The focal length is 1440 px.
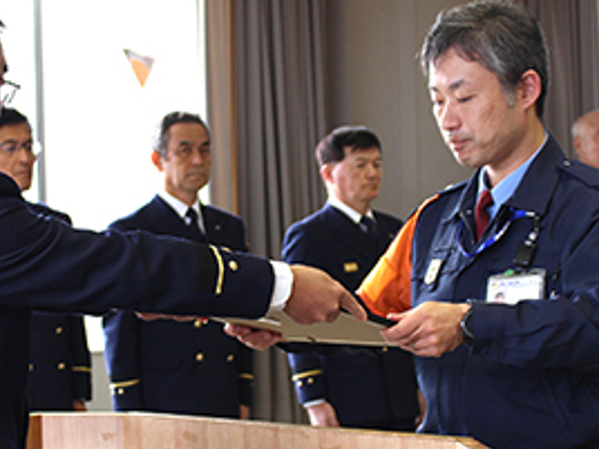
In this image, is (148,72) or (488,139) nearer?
(488,139)

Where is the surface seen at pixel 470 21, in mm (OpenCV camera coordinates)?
(322, -383, 2728)

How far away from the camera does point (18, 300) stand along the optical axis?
2.17 meters

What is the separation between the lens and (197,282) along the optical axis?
230cm

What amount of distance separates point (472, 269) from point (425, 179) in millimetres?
4569

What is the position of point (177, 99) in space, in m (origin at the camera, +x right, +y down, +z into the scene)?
(-0.56, -0.57, 6.64)

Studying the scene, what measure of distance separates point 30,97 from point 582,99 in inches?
116

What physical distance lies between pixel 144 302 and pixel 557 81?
5.55 m

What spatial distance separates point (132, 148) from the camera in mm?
6602

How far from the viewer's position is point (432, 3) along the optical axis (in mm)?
7287

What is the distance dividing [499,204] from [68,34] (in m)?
4.01

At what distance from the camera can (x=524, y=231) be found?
2.70 meters

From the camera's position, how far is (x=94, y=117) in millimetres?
6508

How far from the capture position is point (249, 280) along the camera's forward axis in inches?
93.3

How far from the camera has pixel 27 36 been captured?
20.8 ft

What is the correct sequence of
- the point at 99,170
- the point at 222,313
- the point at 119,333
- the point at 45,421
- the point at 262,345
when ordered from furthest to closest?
the point at 99,170 > the point at 119,333 > the point at 45,421 > the point at 262,345 > the point at 222,313

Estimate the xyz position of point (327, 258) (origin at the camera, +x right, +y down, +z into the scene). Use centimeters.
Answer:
(11, 13, 543)

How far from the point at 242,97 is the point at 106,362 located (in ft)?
4.88

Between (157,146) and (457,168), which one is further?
(457,168)

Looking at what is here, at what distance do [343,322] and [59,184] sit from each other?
13.2 ft

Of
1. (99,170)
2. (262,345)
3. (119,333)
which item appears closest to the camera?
(262,345)

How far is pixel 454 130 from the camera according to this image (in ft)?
9.05
